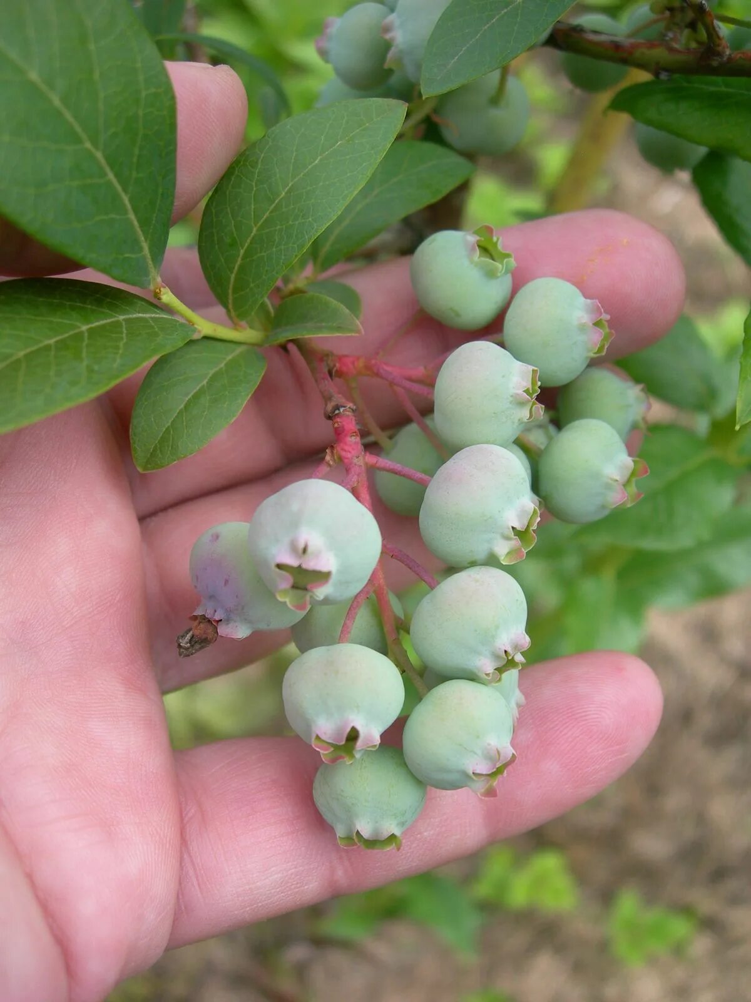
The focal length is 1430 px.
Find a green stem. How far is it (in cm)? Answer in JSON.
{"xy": [206, 324], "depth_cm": 19.0}
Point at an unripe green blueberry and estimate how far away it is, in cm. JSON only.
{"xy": [313, 543], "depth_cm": 16.2}
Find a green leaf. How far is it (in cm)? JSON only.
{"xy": [288, 195], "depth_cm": 18.4}
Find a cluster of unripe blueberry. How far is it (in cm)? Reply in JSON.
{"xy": [455, 523], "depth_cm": 17.7}
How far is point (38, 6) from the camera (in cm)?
15.6
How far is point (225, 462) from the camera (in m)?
0.25
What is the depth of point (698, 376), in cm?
25.9
